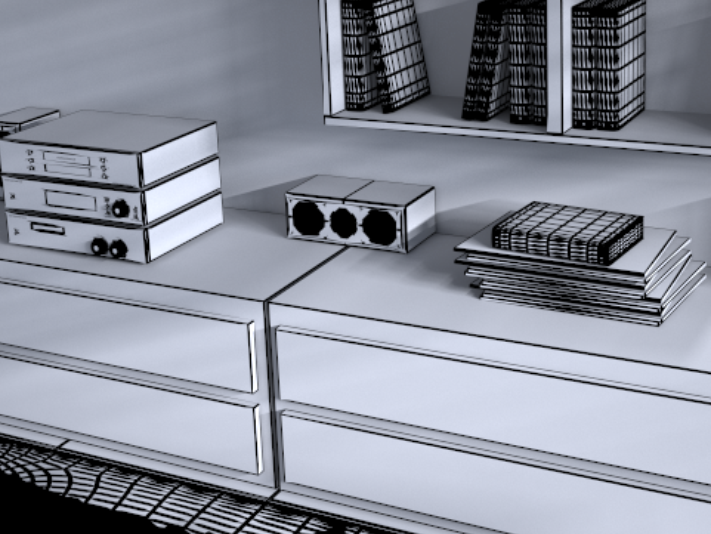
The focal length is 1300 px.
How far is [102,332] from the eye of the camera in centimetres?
306

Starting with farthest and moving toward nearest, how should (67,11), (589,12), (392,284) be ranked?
(67,11), (392,284), (589,12)

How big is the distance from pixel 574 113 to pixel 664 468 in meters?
0.74

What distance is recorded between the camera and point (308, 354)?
2801 millimetres

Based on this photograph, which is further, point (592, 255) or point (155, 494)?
point (592, 255)

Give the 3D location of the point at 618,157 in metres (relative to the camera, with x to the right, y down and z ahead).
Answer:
(0.59, -0.25, 2.94)

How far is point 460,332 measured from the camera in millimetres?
2637

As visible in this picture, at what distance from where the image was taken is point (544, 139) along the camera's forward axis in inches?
107

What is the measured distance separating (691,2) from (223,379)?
1305 millimetres

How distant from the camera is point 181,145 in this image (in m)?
3.13

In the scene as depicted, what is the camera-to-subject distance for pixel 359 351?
2735 mm

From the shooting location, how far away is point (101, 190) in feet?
10.1

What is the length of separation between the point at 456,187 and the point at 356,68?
1.38 feet

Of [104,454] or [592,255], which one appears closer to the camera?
[592,255]

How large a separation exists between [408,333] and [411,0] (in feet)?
2.70

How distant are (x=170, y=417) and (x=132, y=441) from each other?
0.14 meters

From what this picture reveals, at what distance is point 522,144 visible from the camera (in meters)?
3.04

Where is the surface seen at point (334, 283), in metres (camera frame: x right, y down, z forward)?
(-0.05, 0.03, 2.93)

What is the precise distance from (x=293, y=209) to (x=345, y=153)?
21cm

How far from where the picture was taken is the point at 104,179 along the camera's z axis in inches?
120

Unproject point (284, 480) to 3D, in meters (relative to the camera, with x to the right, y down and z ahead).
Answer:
(-0.16, 0.47, 2.94)

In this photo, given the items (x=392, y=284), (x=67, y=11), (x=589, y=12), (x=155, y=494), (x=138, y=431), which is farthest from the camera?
(x=67, y=11)

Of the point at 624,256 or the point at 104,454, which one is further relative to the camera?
the point at 104,454
